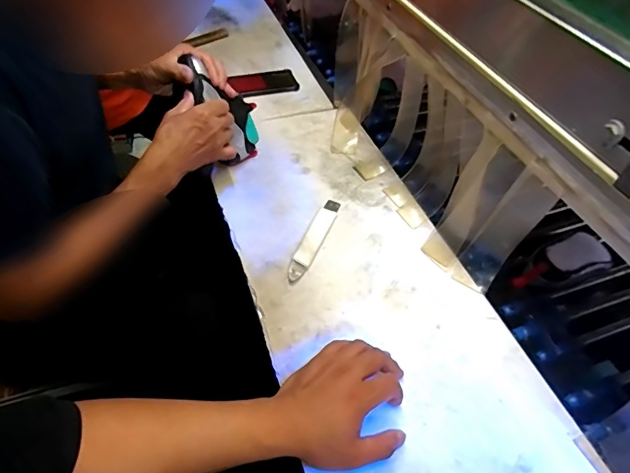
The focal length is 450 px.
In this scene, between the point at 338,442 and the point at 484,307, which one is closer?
the point at 338,442

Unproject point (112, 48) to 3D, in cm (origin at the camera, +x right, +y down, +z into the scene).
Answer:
(-33.7, -31.3, 74.4)

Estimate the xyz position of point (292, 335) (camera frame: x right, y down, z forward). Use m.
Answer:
(-0.027, 0.122, 0.549)

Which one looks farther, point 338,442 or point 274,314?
point 274,314

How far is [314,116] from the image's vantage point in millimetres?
861

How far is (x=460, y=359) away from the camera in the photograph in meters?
0.535

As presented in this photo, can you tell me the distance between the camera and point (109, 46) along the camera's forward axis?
28.90 inches

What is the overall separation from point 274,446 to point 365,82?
587mm

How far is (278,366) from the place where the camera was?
52.0 centimetres

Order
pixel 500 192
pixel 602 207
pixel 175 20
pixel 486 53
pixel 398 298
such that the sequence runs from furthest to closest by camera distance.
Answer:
pixel 486 53
pixel 175 20
pixel 398 298
pixel 500 192
pixel 602 207

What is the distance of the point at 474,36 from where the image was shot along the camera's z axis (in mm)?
925

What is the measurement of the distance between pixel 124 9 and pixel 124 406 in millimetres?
575

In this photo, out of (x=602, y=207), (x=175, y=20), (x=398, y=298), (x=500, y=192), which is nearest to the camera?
(x=602, y=207)

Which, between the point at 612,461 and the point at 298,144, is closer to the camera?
the point at 612,461

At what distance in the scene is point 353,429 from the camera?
1.421ft

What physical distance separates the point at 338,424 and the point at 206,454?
4.98 inches

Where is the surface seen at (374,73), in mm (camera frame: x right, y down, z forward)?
(99, -271, 743)

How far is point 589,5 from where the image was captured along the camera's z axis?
436mm

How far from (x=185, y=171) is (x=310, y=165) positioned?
0.226 metres

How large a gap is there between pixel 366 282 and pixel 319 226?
11.6 centimetres

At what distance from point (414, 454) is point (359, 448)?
6.8 cm

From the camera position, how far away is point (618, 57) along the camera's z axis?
38.1 centimetres

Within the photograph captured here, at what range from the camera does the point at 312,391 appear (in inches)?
17.60
